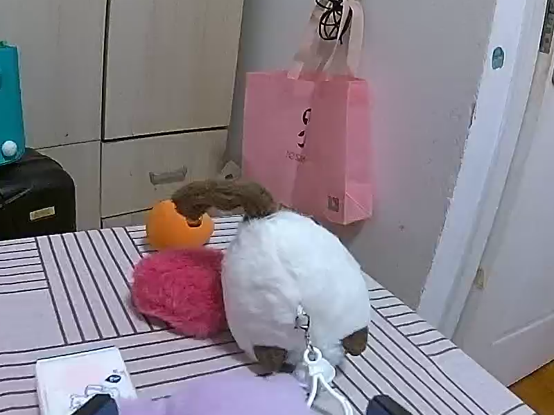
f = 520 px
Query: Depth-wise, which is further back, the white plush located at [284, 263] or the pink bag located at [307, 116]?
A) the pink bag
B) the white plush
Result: A
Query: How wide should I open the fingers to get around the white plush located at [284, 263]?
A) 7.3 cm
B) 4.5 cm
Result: A
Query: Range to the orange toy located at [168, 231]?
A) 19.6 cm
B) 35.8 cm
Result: B
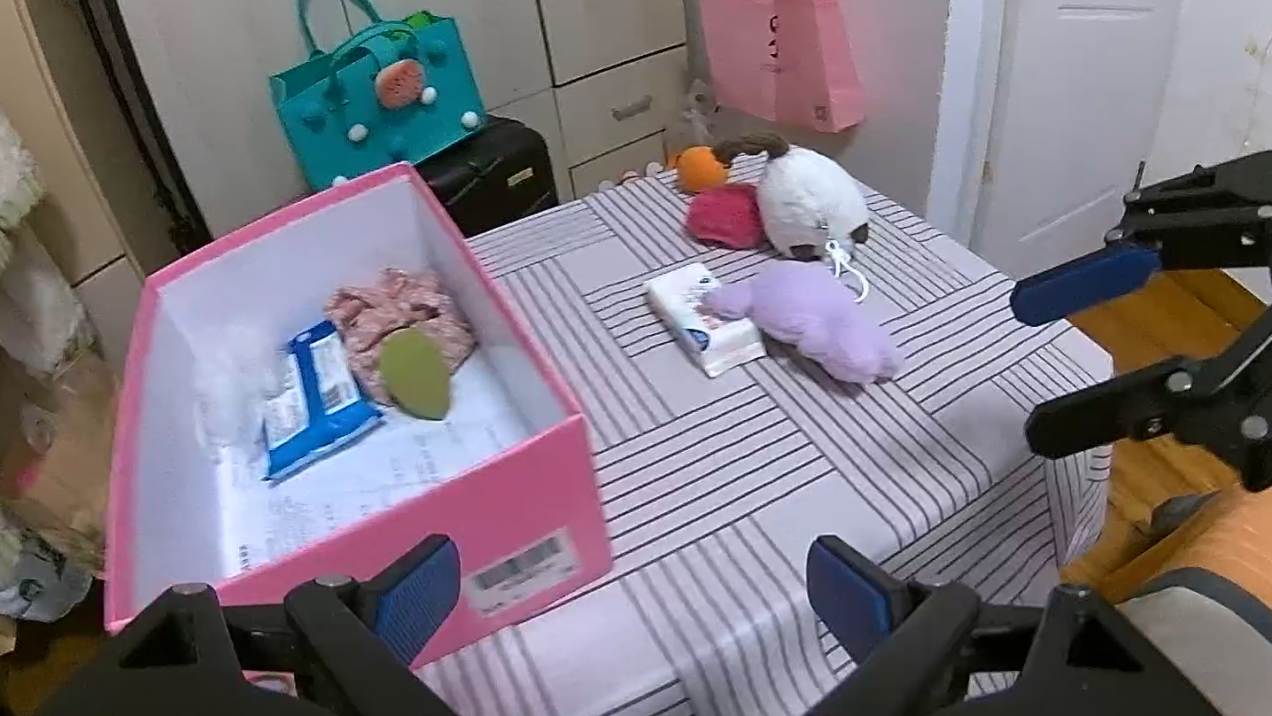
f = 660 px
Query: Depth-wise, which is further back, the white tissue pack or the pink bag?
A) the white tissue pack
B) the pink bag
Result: B
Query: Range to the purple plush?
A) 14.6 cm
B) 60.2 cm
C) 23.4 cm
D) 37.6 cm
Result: D
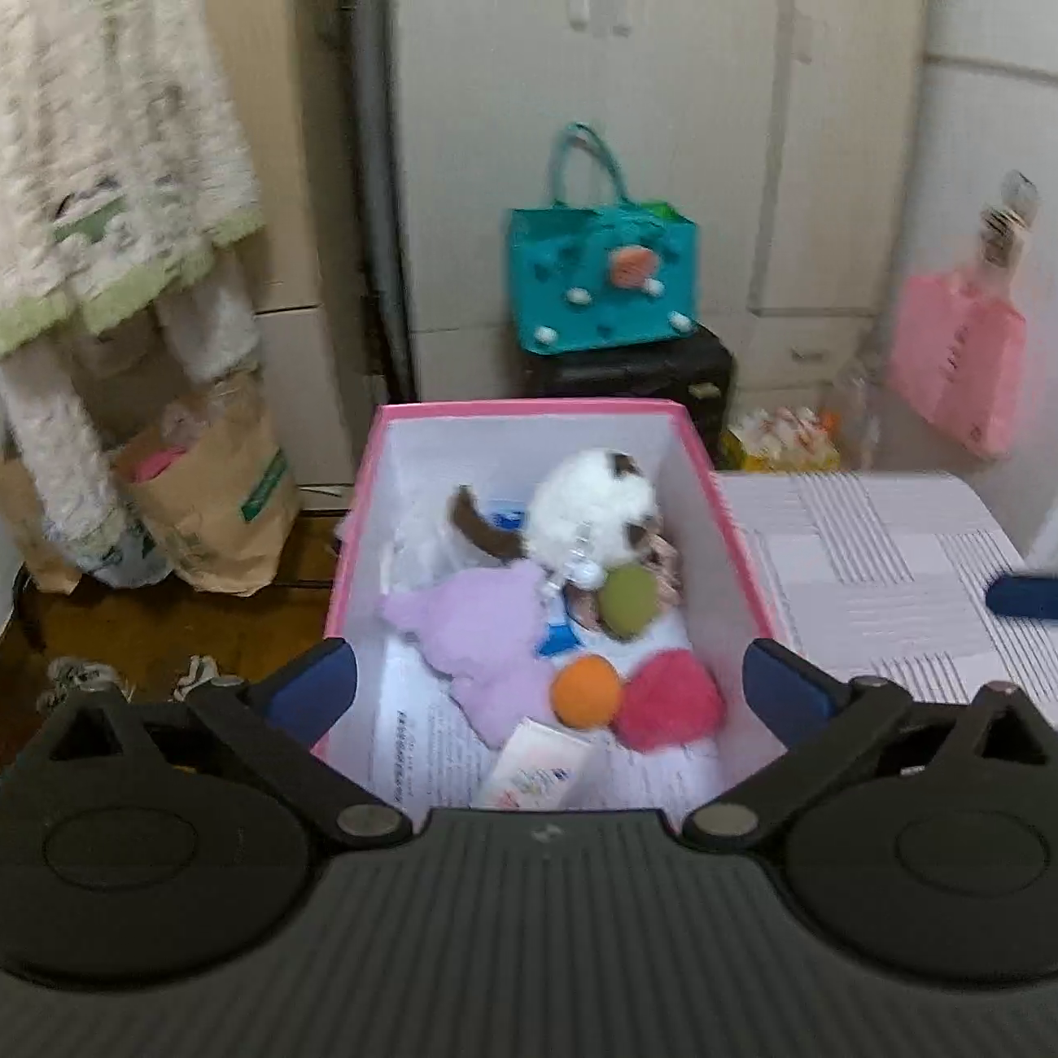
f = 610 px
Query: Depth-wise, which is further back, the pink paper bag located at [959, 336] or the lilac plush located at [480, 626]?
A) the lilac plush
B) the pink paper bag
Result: B
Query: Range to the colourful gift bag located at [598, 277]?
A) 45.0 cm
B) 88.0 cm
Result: B
